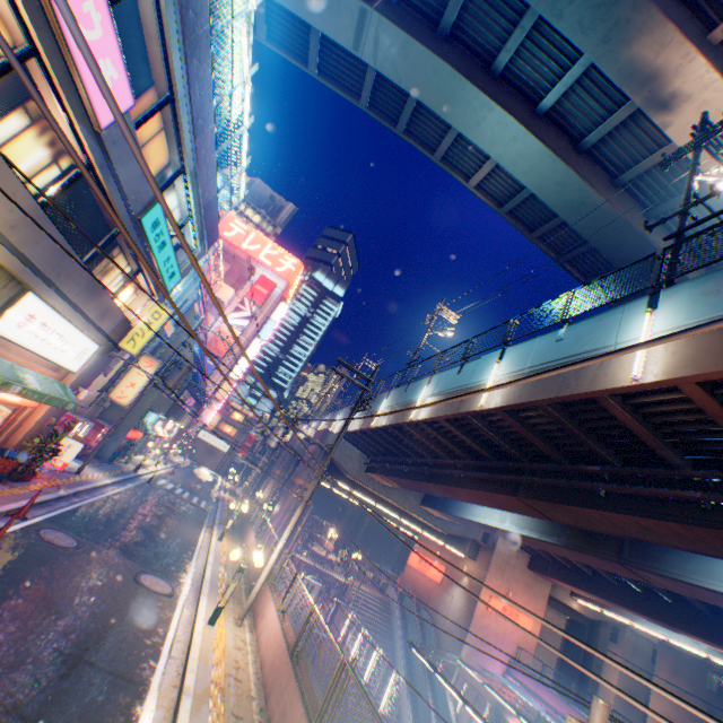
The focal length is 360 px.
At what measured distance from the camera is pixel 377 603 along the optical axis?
2981 cm

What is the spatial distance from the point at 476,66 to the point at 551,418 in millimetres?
16963

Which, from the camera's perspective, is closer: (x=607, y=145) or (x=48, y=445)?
(x=48, y=445)

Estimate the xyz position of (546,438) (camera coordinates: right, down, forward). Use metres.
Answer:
(6.15, 2.58, 12.03)

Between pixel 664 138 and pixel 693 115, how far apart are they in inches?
96.1

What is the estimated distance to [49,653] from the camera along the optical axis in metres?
6.66

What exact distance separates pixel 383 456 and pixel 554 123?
70.8ft

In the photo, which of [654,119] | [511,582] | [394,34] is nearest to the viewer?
[654,119]

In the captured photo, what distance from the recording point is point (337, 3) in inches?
648

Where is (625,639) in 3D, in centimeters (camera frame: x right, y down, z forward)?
(2937, 3101, 4025)

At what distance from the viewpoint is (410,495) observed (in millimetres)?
29234

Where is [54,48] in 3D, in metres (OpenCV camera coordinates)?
(-5.29, -5.41, 6.24)

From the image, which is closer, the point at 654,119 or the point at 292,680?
the point at 292,680

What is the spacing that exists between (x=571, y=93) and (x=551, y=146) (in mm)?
2086

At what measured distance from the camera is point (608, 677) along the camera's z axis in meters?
39.4

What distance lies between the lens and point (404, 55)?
16.9m

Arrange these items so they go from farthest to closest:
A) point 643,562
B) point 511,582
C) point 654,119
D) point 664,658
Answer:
point 664,658 → point 511,582 → point 654,119 → point 643,562

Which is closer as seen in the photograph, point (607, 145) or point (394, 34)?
point (394, 34)

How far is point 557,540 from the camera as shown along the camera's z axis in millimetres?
17062

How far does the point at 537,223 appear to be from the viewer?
22.8 m

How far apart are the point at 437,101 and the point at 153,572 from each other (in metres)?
23.5

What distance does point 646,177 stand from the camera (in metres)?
17.8

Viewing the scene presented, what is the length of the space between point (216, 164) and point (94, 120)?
6.28m
